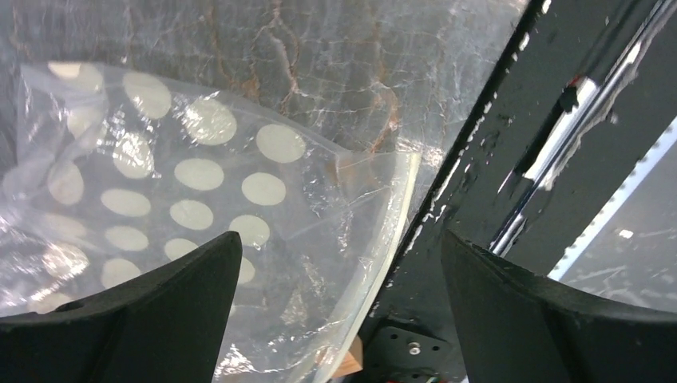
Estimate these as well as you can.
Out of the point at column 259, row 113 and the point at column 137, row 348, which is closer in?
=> The point at column 137, row 348.
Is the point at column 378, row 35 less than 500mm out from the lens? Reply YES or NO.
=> YES.
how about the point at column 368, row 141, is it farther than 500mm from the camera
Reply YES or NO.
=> NO.
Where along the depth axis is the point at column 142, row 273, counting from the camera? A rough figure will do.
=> 277mm.
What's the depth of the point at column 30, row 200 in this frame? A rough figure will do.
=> 248mm.
